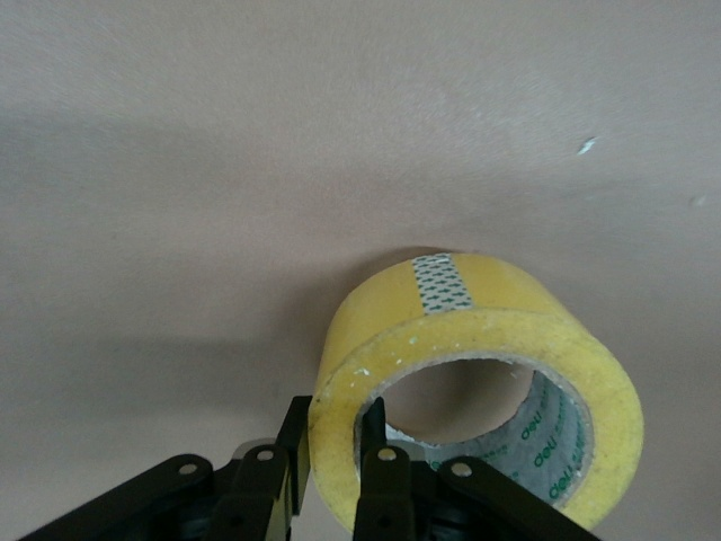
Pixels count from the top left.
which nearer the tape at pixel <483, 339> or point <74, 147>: The tape at pixel <483, 339>.
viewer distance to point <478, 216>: 0.182m.
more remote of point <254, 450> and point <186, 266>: Point <186, 266>.
